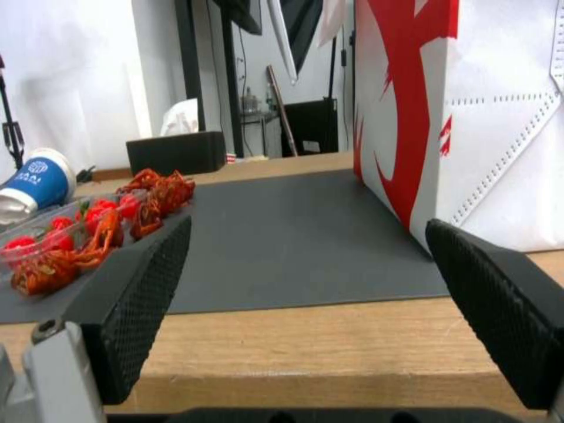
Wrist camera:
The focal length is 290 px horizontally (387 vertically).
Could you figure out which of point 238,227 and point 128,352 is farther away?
Point 238,227

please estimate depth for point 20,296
Approximately 28 centimeters

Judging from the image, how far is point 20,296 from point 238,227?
Approximately 23 centimeters

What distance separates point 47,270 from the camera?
Approximately 26 centimeters

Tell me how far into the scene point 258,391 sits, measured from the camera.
Approximately 17 centimeters

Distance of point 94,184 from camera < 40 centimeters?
No

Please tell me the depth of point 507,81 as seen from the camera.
Approximately 21 centimeters

